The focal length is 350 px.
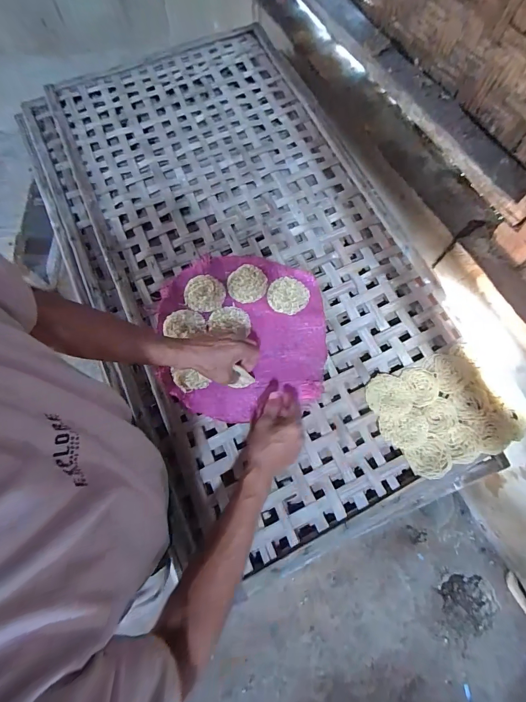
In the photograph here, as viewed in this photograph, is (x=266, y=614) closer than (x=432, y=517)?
Yes

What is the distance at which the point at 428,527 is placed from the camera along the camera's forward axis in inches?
48.96

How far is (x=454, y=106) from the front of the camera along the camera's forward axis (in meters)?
0.77

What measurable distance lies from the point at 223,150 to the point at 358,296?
471mm

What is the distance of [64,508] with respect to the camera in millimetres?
240

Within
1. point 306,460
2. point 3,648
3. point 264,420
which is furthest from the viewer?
point 306,460

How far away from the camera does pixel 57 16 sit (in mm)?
1483

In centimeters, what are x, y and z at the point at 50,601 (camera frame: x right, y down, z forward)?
(-12.6, 14.8, 20.6)

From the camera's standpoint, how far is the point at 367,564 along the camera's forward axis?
1.23 m

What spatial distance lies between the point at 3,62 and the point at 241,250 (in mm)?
1639

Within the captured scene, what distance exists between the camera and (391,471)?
0.59m

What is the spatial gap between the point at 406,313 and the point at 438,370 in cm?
12.7

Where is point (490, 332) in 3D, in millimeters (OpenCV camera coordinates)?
(514, -43, 788)

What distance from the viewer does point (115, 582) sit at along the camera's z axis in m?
0.26

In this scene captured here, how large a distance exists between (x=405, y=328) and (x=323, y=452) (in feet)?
0.96

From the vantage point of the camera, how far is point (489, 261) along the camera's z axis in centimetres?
77.7

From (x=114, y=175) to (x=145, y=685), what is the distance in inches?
34.08

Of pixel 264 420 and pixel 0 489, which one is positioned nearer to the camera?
pixel 0 489

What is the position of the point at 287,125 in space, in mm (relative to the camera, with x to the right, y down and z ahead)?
(59, -544, 839)

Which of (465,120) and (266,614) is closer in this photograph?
(465,120)

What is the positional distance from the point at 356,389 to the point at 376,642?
3.402 feet

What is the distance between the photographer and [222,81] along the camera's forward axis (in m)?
0.88

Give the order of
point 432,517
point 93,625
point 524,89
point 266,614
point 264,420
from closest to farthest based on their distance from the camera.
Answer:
point 93,625 < point 264,420 < point 524,89 < point 266,614 < point 432,517
